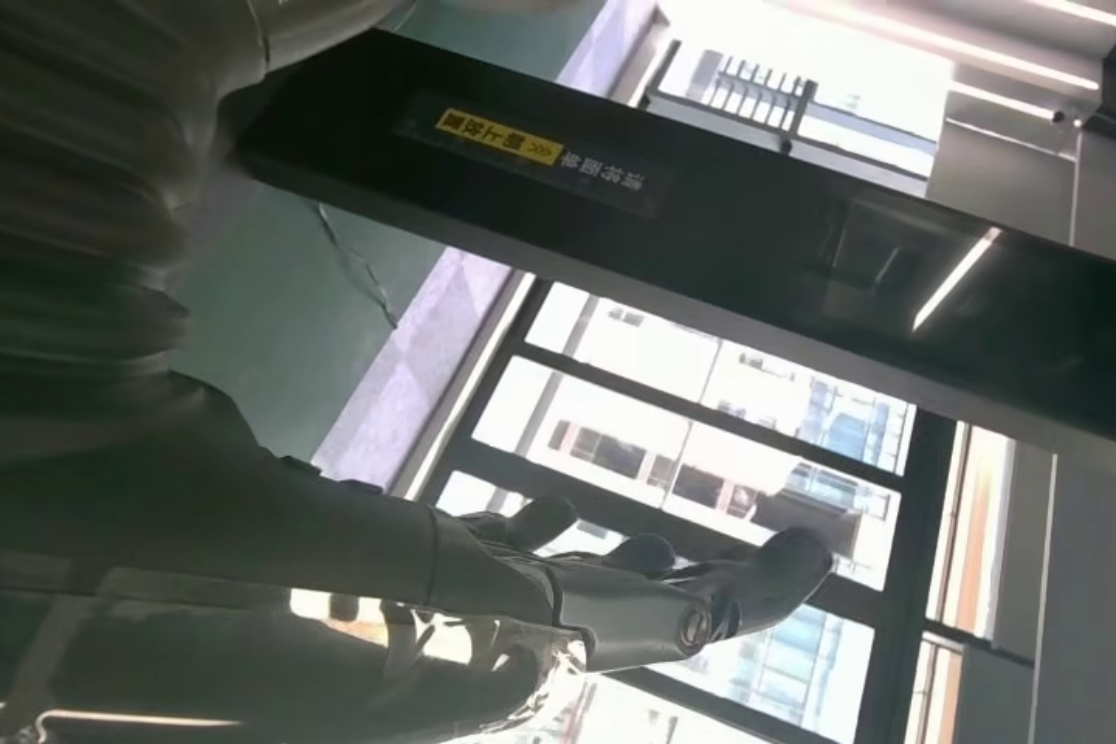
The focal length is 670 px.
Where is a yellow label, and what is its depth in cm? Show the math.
Pixel: (470, 127)
Edges: (442, 118), (557, 156)
Span in pixels = √((557 - 442)² + (156 - 118)²) = 121 px
True span ≈ 9.2 cm
Depth = focal length × true span / span in pixels = 670 × 9.2 / 121 = 50.9 cm
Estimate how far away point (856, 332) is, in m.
0.43
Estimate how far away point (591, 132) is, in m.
0.49
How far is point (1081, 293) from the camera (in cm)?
45.3
